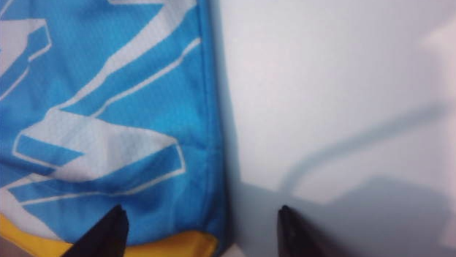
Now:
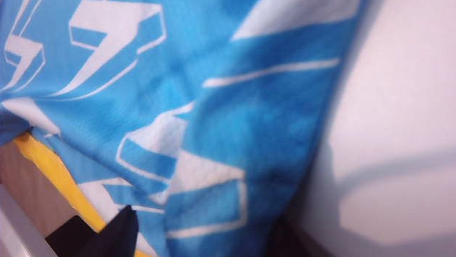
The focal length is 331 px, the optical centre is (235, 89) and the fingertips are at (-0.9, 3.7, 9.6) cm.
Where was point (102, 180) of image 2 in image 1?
[7, 185]
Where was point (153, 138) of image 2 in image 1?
[43, 130]
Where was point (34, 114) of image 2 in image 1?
out of view
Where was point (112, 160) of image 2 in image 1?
[9, 155]
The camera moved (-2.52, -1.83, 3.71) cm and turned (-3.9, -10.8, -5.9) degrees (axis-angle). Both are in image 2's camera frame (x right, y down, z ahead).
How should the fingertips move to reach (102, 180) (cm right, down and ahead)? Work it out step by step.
Same point in image 1: (7, 185)
Lens distortion: small
With the camera's turn undone = (7, 185) rotated by (3.9, 10.8, 5.9) degrees = (85, 135)
Parallax in y = 135 - 180 = -45 px
Pixels from centre = 135 - 89 = 46 px
Depth = (focal length * move down - pixels from centre * move ahead) / parallax = (331 * (-1.83) - 46 * 3.71) / (-45) = (-605.73 - 170.66) / (-45) = -776.39 / (-45) = 17.3 cm
Right of the camera = (x - centre x) * depth / focal length = (102 - 235) * 17.3 / 331 = -7.0 cm
Down from the camera = (y - centre y) * depth / focal length = (180 - 89) * 17.3 / 331 = 4.8 cm
From the fingertips = (right, down, depth) - fingertips = (-7.0, 4.8, 17.3) - (-0.9, 3.7, 9.6) = (-6.1, 1.1, 7.7) cm
Between the fingers? no
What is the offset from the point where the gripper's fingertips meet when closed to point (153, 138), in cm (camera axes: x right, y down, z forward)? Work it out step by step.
Same point in image 1: (43, 130)
Lens distortion: small
With the camera's turn undone = (43, 130) rotated by (3.9, 10.8, 5.9) degrees = (118, 90)
Parallax in y = 90 - 138 = -48 px
Pixels from centre = 90 - 89 = 1 px
Depth = (focal length * move down - pixels from centre * move ahead) / parallax = (331 * (-1.83) - 1 * 3.71) / (-48) = (-605.73 - 3.71) / (-48) = -609.44 / (-48) = 12.7 cm
Right of the camera = (x - centre x) * depth / focal length = (153 - 235) * 12.7 / 331 = -3.1 cm
Down from the camera = (y - centre y) * depth / focal length = (138 - 89) * 12.7 / 331 = 1.9 cm
From the fingertips = (right, down, depth) - fingertips = (-3.1, 1.9, 12.7) - (-0.9, 3.7, 9.6) = (-2.2, -1.8, 3.1) cm
Between the fingers? no
